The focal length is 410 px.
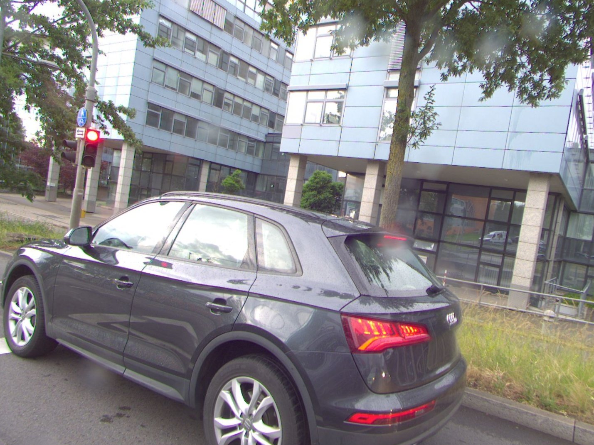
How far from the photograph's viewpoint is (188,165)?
127 feet

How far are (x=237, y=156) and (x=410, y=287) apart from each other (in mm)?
40207

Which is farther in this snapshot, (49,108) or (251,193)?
(251,193)

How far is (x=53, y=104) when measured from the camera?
13.6 meters

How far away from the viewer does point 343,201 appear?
2792 centimetres

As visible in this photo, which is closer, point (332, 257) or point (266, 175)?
point (332, 257)

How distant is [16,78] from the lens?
1267 cm

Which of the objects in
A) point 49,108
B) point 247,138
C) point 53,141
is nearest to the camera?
point 49,108

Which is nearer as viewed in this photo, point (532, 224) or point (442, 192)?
point (532, 224)

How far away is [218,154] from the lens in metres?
40.3

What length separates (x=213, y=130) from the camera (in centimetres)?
3965

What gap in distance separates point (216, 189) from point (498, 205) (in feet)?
77.7

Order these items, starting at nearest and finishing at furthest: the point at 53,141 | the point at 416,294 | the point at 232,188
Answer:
the point at 416,294, the point at 53,141, the point at 232,188

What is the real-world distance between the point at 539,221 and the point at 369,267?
51.4 ft

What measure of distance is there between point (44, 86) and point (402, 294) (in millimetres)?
14953

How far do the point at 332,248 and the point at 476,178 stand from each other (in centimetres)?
1956

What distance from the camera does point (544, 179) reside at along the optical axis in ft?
50.5

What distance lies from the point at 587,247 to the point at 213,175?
32.7 m

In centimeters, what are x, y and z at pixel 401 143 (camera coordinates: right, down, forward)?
(159, -115, 613)

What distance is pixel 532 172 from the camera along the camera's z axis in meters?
15.6

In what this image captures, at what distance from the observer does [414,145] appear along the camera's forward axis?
6082 mm

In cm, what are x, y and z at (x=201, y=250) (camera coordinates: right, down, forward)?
(-78, 22, 344)

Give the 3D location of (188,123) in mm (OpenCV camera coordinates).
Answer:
(-10579, -9343, 41563)
